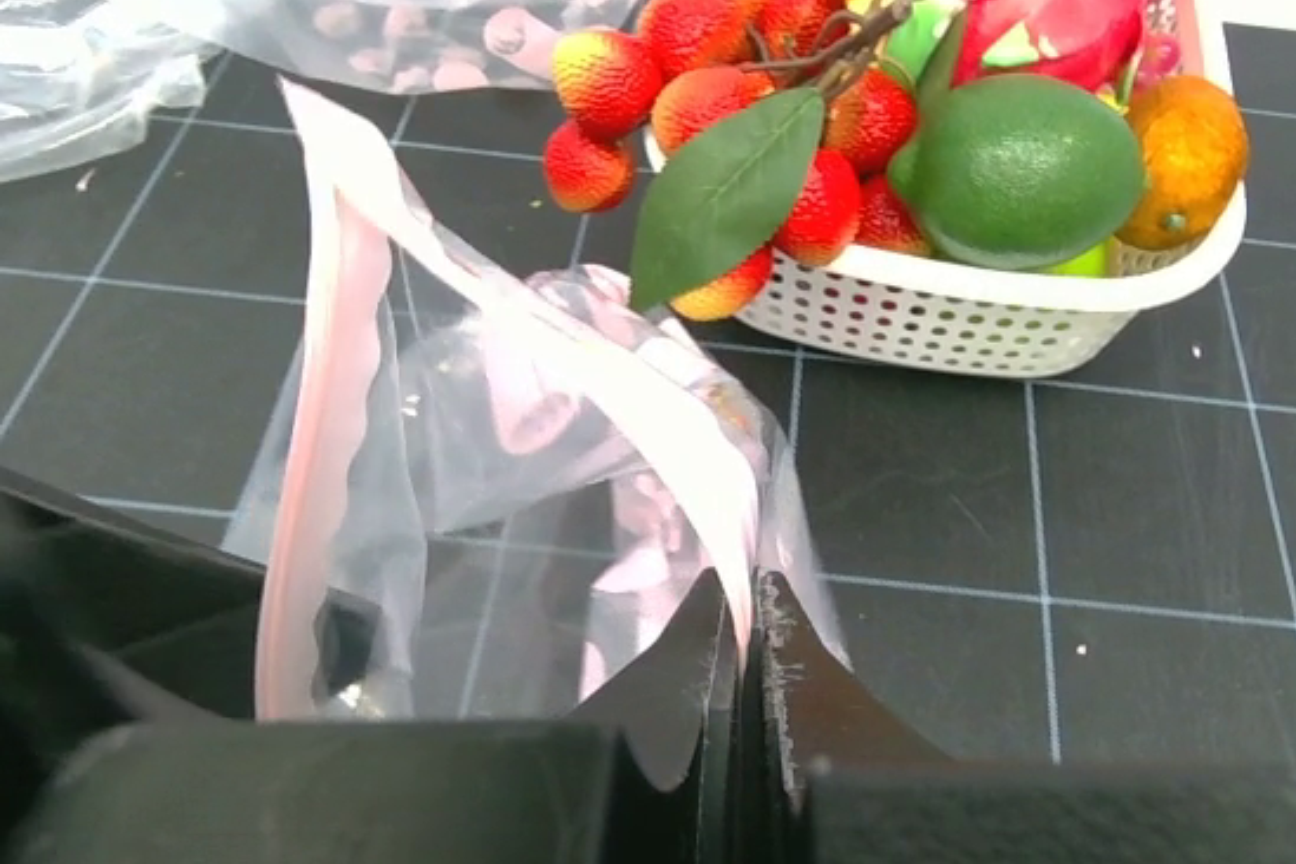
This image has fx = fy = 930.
Quick one: tapping the glossy green round fruit seen at <1028, 161> to move it farther from the smooth green leaf seen at <721, 197>. right or left side, as seen in the image? -> Left.
Would 'it's to the right of the glossy green round fruit seen at <1028, 161>' be a correct hint for locating the smooth green leaf seen at <721, 197> in this photo? -> No.
Measuring sideways from the basket seen at <945, 326>, which edge of the frame, right or left, could a ruler reach only in the longest distance? -> Left.
